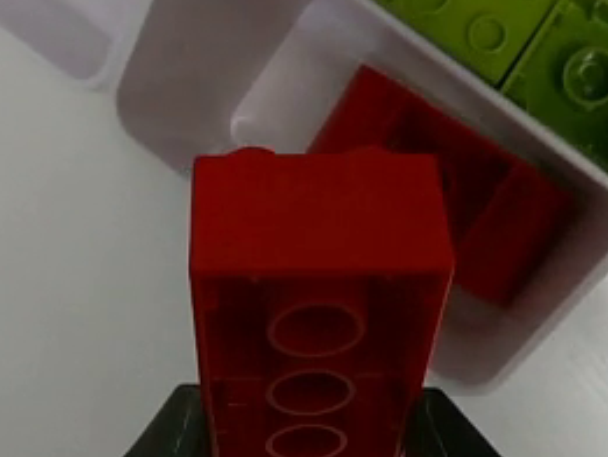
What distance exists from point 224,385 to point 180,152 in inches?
3.33

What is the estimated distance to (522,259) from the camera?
0.214 m

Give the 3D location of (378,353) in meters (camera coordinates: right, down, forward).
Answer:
(0.010, 0.017, 0.122)

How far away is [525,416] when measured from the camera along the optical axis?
0.235m

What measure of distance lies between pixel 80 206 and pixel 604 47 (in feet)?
0.476

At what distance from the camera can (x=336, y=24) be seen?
0.235 metres

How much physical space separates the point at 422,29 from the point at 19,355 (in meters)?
0.148

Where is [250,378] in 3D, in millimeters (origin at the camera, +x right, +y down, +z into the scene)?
(-7, 20, 123)

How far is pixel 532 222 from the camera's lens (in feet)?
0.695

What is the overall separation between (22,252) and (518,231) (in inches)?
5.54

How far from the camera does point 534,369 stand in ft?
0.769

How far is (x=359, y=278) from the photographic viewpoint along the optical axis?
11.0cm

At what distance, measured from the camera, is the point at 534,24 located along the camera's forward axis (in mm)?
210

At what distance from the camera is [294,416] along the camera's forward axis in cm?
13.2

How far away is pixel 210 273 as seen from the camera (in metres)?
0.105

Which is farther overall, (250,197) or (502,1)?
(502,1)

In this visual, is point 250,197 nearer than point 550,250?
Yes

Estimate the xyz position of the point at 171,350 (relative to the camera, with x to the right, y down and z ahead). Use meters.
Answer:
(-0.037, 0.034, 0.256)

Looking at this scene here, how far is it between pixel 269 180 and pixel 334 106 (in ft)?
0.422

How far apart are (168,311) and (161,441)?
0.141 meters
